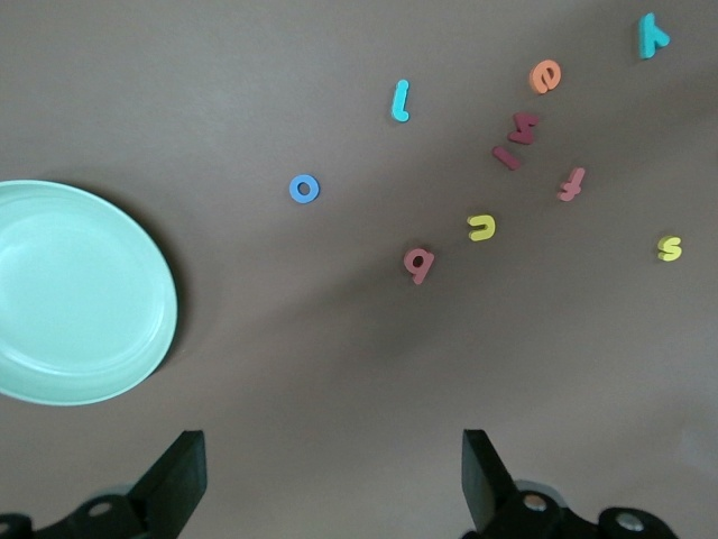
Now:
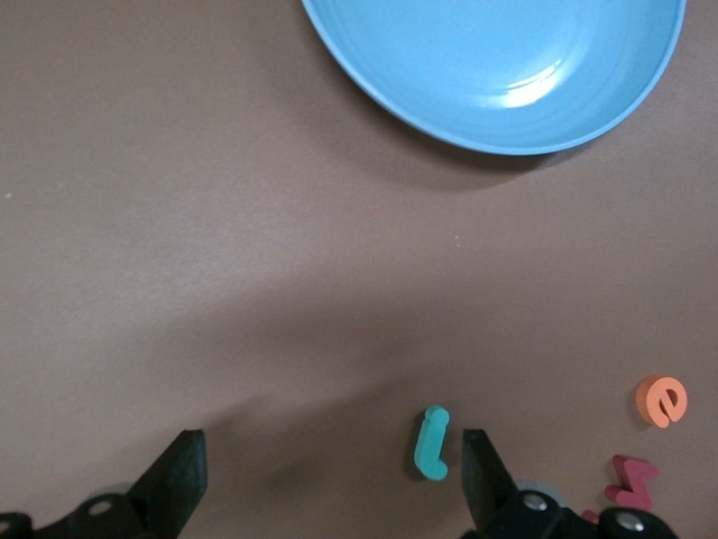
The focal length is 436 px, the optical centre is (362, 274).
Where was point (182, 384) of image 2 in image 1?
[261, 72]
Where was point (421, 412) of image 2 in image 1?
[394, 87]
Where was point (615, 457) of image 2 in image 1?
[514, 115]
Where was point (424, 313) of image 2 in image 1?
[392, 25]
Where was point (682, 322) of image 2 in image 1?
[565, 25]
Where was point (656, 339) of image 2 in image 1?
[546, 37]
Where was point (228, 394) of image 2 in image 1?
[286, 77]
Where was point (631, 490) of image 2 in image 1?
[523, 131]
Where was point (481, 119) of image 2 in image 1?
out of view
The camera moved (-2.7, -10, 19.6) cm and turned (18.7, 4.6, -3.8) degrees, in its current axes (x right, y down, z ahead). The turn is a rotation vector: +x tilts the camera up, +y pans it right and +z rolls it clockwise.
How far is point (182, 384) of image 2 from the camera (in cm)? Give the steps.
Same point in image 1: (261, 72)
Lens distortion: small
Without the rotation = (261, 72) rotated by (-18.7, -4.6, 3.8) degrees = (242, 218)
Parallax in y = 218 - 384 = -166 px
Pixels from centre = 218 - 274 = -56 px
Depth = (focal length * move down - pixels from centre * move ahead) / parallax = (436 * (-10) - (-56) * 19.6) / (-166) = (-4360 - (-1097.6)) / (-166) = -3262.4 / (-166) = 19.7 cm
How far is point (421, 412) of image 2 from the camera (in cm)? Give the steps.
Same point in image 1: (394, 87)
Lens distortion: small
Without the rotation = (394, 87) rotated by (-18.7, -4.6, 3.8) degrees = (364, 241)
Parallax in y = 241 - 412 = -171 px
Pixels from centre = 241 - 274 = -33 px
Depth = (focal length * move down - pixels from centre * move ahead) / parallax = (436 * (-10) - (-33) * 19.6) / (-171) = (-4360 - (-646.8)) / (-171) = -3713.2 / (-171) = 21.7 cm
